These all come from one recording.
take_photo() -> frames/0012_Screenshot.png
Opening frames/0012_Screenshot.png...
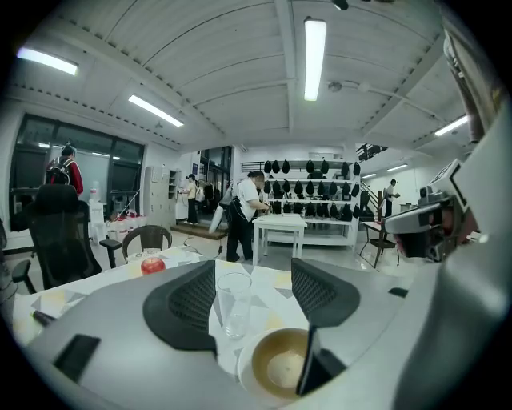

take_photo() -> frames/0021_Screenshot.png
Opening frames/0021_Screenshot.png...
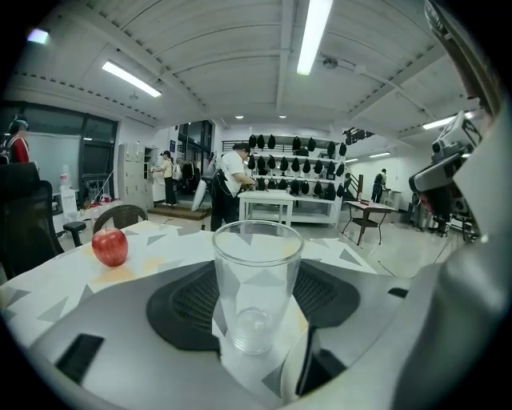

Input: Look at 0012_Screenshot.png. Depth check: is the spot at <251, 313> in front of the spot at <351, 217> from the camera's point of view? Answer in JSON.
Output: {"estimate": true}
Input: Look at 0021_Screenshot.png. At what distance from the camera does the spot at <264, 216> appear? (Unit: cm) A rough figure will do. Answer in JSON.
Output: {"estimate_cm": 259}
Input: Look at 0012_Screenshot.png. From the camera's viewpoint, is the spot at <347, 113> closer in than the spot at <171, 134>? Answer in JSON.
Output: {"estimate": true}
